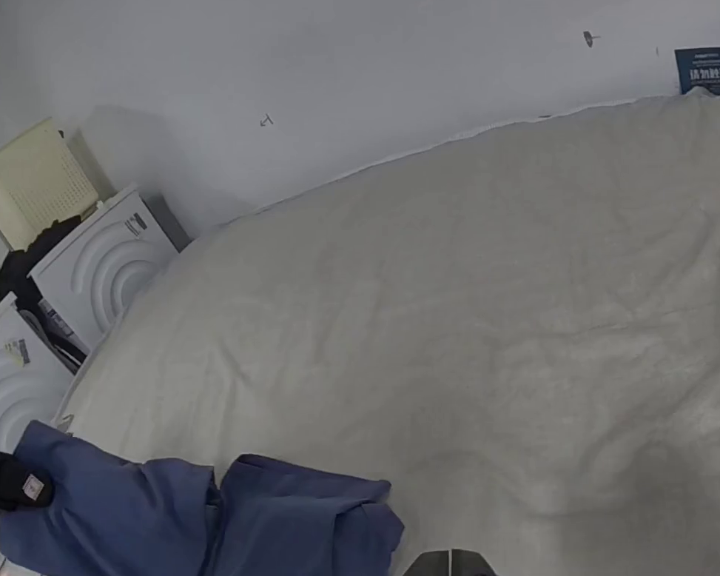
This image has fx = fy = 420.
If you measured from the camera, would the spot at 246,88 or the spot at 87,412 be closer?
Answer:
the spot at 87,412
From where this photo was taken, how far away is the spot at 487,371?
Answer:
347 mm
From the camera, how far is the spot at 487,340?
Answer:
378 mm
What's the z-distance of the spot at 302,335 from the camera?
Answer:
548 mm
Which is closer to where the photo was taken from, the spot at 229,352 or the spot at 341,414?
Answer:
the spot at 341,414
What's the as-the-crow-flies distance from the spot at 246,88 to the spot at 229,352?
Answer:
1024 mm
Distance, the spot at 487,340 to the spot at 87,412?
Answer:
868 mm
